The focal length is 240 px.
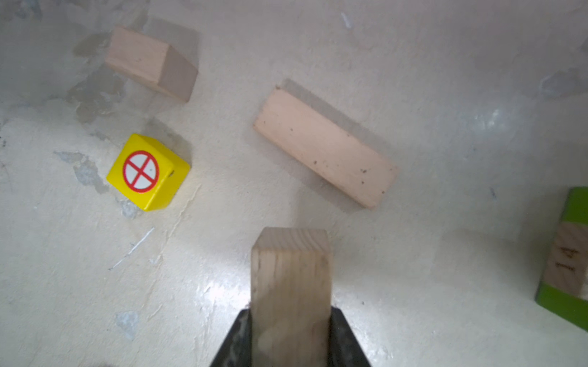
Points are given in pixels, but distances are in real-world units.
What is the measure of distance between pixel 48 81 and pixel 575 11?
302mm

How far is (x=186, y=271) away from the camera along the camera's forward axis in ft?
0.48

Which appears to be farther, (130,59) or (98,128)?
(98,128)

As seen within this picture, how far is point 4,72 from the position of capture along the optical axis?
6.13 inches

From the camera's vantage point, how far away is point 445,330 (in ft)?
0.44

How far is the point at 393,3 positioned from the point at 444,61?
0.04 m

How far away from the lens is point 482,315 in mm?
132

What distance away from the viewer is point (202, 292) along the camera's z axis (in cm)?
14.5

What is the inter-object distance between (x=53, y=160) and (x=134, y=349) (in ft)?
0.41

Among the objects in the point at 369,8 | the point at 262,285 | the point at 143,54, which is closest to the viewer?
the point at 262,285

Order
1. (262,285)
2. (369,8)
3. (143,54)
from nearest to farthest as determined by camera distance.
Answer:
1. (262,285)
2. (143,54)
3. (369,8)

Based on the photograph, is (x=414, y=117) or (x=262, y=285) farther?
(x=414, y=117)

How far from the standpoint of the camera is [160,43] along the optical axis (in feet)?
0.38

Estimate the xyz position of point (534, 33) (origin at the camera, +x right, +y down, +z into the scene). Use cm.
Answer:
(12.4, -7.2, 12.9)

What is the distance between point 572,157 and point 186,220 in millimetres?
213

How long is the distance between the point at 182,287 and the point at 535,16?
239 millimetres

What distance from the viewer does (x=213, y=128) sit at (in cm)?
14.4

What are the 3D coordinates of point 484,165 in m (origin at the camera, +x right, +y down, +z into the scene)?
(0.101, -0.009, 0.131)

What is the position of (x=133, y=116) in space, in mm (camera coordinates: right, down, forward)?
(-99, -39, 148)

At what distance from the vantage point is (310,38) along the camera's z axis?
0.454 ft

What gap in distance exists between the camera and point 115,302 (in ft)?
0.49

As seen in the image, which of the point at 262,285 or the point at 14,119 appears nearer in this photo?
the point at 262,285
